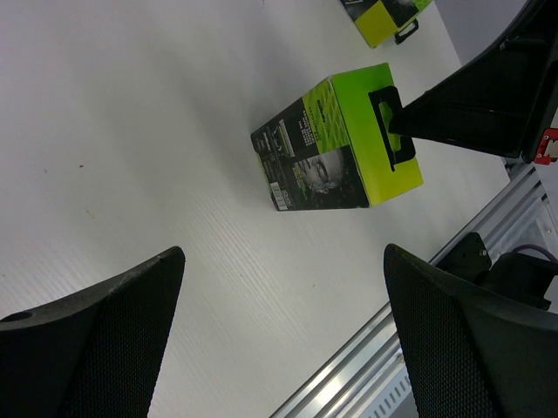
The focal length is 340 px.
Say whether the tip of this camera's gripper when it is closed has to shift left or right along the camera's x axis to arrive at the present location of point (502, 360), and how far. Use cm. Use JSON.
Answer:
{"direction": "right", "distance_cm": 4.5}

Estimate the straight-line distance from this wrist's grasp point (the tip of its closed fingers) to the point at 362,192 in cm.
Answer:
11.5

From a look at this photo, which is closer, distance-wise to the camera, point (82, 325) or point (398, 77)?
point (82, 325)

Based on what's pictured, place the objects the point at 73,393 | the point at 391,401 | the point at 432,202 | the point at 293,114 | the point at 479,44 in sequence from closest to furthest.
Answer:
the point at 73,393 → the point at 293,114 → the point at 391,401 → the point at 432,202 → the point at 479,44

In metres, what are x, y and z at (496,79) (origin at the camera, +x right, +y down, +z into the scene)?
(0.121, -0.075, 0.193)

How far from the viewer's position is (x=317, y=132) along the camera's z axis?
268mm

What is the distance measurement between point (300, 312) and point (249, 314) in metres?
0.065

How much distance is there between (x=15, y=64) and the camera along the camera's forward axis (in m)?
0.305

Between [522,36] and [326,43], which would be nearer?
[522,36]

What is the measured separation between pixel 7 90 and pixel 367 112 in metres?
0.314

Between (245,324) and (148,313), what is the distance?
11.56 inches

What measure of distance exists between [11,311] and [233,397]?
0.769 feet

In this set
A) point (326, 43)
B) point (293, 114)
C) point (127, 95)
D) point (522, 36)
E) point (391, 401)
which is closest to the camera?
point (522, 36)

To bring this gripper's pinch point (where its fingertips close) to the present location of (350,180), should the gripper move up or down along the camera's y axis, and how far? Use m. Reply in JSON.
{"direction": "up", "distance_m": 0.040}

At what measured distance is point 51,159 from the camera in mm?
314

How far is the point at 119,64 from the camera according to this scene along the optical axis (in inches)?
13.39

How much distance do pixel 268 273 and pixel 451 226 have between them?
12.35 inches

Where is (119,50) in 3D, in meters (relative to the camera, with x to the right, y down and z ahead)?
(-0.165, -0.162, 0.341)

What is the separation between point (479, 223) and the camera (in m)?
0.558

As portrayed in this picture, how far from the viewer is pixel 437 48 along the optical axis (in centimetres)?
53.2

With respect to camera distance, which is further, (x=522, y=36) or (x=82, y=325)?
(x=522, y=36)

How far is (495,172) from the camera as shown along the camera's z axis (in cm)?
58.3

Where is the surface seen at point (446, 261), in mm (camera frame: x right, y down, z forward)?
(246, 77, 513)

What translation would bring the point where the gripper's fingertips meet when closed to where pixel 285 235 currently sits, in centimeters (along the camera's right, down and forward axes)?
(0.3, 1.2, 26.3)

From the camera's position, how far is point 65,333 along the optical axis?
0.070m

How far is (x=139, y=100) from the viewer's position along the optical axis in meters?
0.348

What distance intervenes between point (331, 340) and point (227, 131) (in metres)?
0.290
